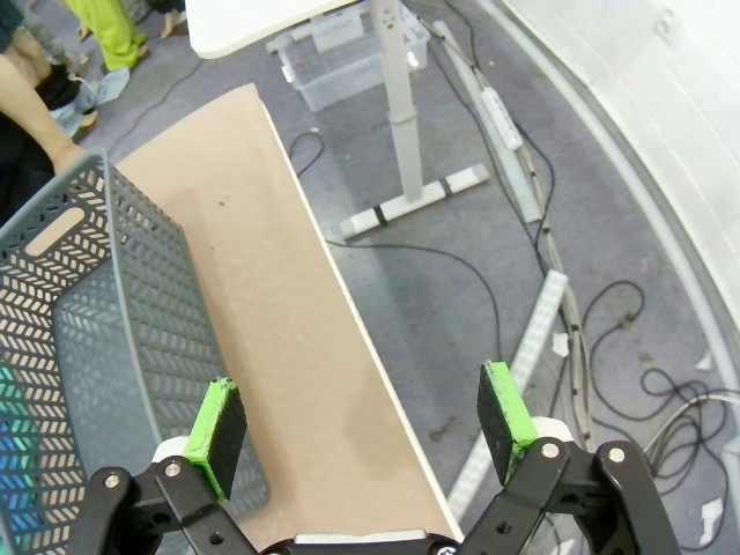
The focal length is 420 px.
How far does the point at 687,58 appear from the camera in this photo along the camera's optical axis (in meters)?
0.739

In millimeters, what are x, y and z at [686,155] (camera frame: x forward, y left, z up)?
(937, -921, 390)

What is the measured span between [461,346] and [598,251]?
0.528 metres

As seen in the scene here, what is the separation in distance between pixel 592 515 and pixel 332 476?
24.2 centimetres

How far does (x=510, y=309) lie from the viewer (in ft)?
3.895

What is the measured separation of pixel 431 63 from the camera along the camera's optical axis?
4.850 feet

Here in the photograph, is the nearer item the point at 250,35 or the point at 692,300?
the point at 250,35

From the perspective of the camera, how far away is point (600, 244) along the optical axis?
1183 millimetres

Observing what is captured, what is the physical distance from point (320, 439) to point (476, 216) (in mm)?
1099

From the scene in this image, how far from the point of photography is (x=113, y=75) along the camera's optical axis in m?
1.761

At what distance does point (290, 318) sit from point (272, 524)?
0.548ft

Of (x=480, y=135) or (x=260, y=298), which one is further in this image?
(x=480, y=135)

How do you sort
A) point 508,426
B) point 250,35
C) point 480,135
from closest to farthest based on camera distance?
point 508,426 < point 250,35 < point 480,135

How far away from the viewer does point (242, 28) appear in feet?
1.519

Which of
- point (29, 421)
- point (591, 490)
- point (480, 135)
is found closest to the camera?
point (591, 490)

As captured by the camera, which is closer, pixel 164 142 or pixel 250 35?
pixel 164 142

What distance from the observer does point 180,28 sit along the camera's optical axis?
6.025 ft

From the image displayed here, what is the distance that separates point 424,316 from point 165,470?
1.161 meters

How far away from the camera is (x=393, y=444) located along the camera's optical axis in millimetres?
293

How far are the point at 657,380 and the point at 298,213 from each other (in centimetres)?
119.9

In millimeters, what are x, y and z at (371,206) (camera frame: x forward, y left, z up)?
(1354, -7, 269)

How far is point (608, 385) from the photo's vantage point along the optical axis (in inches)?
42.21

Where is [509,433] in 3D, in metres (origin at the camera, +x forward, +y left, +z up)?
(0.102, -0.036, -0.037)
